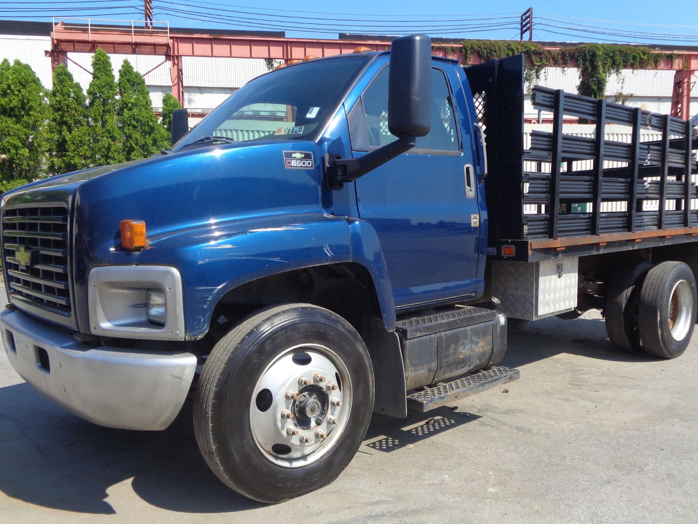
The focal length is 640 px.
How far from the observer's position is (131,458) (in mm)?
3953

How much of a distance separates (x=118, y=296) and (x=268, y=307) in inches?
29.0

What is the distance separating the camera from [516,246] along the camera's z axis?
15.3 ft

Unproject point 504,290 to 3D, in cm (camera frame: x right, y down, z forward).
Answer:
(125, 23, 511)

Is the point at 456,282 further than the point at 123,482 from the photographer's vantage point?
Yes

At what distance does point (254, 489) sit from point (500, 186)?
282cm

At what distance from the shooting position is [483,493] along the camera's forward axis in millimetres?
3446

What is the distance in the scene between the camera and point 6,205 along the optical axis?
12.7ft

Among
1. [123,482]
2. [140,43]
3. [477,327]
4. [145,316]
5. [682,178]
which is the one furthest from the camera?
[140,43]

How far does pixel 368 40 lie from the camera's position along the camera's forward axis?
98.2 feet

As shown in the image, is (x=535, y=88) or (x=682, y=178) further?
(x=682, y=178)

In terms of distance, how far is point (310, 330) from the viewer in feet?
10.8

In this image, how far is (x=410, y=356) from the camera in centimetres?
390

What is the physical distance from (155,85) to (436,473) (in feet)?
88.8

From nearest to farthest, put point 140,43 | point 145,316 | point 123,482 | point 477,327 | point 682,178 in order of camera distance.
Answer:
1. point 145,316
2. point 123,482
3. point 477,327
4. point 682,178
5. point 140,43

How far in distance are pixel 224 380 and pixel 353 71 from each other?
2.09m

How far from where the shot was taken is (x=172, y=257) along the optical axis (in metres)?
2.92

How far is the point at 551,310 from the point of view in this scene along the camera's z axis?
5216 millimetres

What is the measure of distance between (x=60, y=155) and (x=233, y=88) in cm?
1342

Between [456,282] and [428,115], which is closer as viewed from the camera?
[428,115]

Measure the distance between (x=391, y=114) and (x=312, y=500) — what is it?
2053 millimetres

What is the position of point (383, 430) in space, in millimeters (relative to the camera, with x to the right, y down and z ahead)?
(243, 1185, 4493)

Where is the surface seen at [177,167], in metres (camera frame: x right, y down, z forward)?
(-0.84, -0.46, 3.18)
